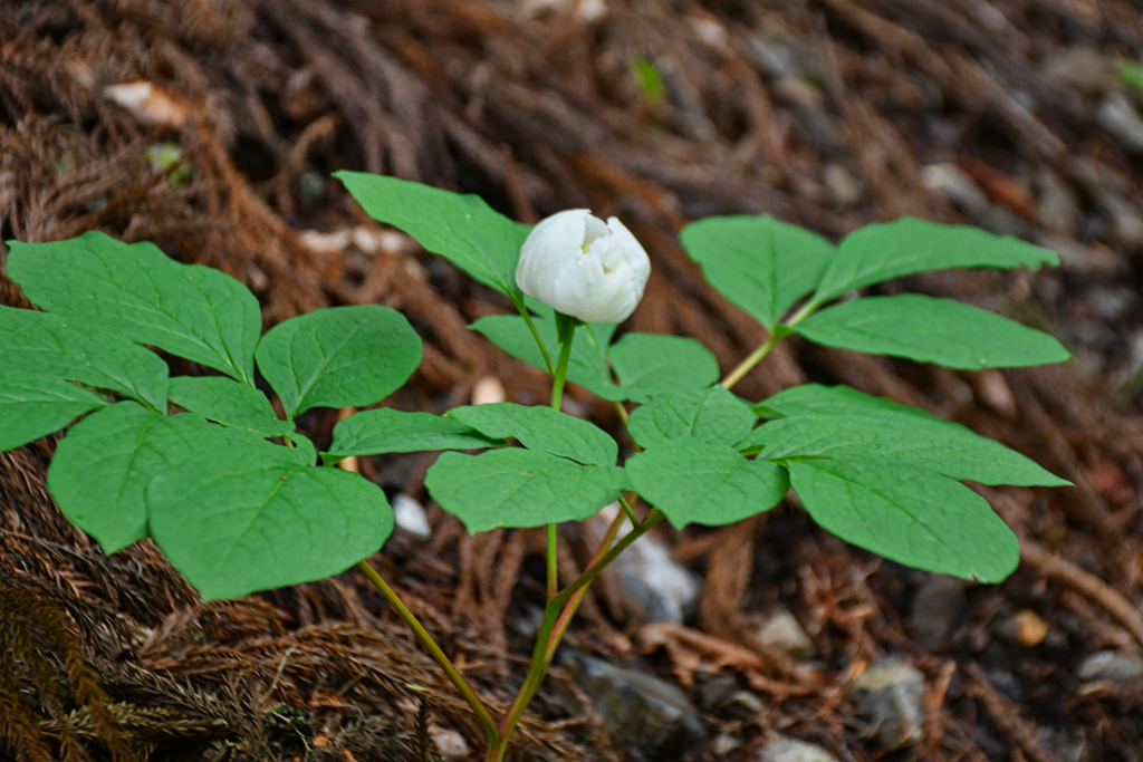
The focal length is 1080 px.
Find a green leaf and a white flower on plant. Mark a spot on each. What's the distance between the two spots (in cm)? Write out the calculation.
Green leaf: pixel (899, 446), depth ≈ 30.7 cm
White flower on plant: pixel (584, 267), depth ≈ 33.1 cm
Gap across the image ≈ 10.4 cm
Depth gap = 33.1 − 30.7 = 2.4 cm
Distance = √(gap across the image² + depth gap²) = √(10.4² + 2.4²) = 10.7 cm
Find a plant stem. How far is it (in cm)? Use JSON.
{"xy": [557, 405], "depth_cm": 35.2}
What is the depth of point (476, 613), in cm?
46.3
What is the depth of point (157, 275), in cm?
33.9
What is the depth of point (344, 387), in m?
0.34
